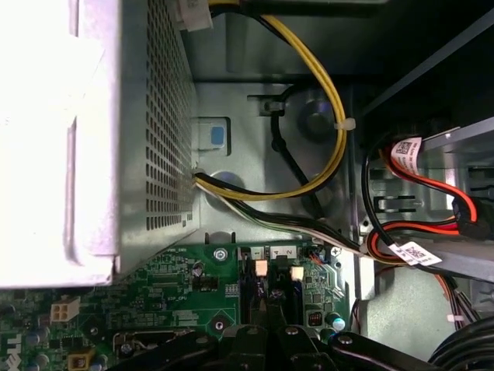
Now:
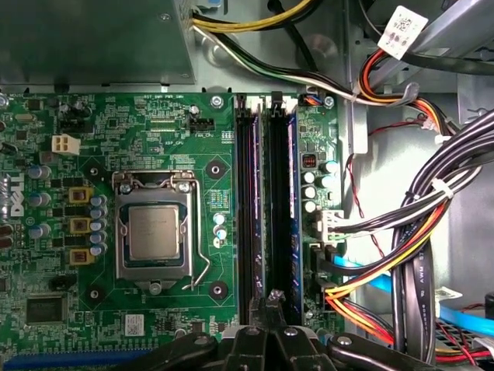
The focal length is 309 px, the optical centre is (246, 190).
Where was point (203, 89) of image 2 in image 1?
[206, 236]
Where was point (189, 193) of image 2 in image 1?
hidden
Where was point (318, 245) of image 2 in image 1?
out of view
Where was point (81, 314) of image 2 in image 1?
out of view
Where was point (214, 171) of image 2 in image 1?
[218, 327]
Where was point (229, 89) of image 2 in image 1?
[233, 234]
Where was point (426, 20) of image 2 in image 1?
[439, 260]
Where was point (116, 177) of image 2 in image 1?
[117, 339]
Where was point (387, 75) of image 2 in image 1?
hidden
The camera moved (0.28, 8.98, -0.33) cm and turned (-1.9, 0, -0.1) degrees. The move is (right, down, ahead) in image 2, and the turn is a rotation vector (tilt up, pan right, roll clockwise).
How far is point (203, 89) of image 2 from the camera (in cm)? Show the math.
In image 1: (206, 236)
Lens distortion: small
Corrected for the turn = (206, 236) rotated by (1.9, 0, 0.1) degrees = (206, 226)
Parallax in y = 226 - 89 = 137 px
Pixels from centre = 226 - 190 = 36 px
Depth = (focal length * move down - pixels from centre * move ahead) / parallax = (309 * 8.98 - 36 * (-0.33)) / 137 = (2774.82 - (-11.88)) / 137 = 2786.7 / 137 = 20.3 cm
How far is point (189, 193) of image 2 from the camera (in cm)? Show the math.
In image 1: hidden, so can't triangulate
Depth ≈ 19.1 cm
